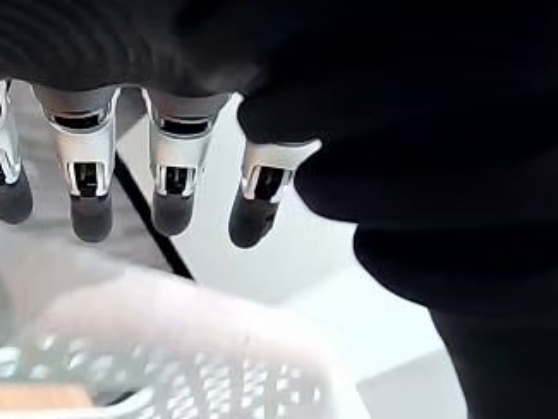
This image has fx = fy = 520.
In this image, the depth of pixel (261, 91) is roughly 0.060m.
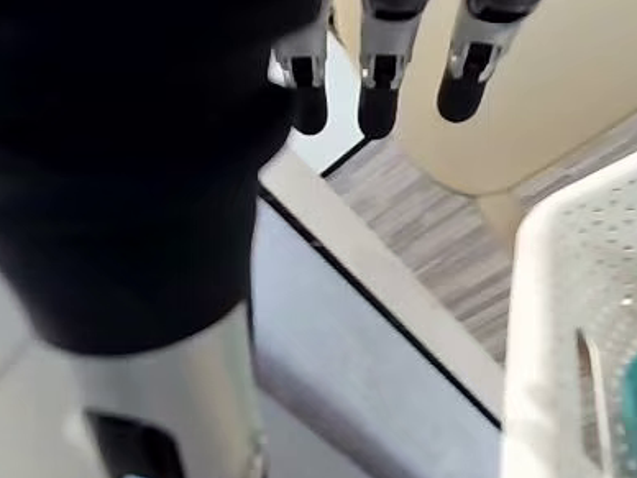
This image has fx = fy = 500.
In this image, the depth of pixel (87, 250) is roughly 0.051m.
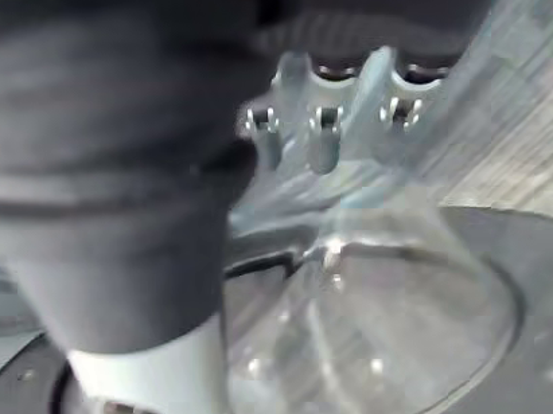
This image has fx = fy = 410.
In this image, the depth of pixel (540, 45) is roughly 0.472m.
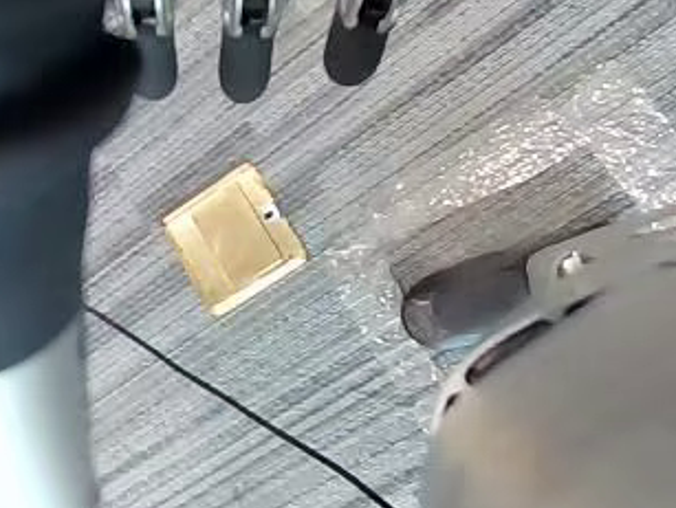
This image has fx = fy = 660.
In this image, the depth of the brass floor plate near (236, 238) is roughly 0.644m.
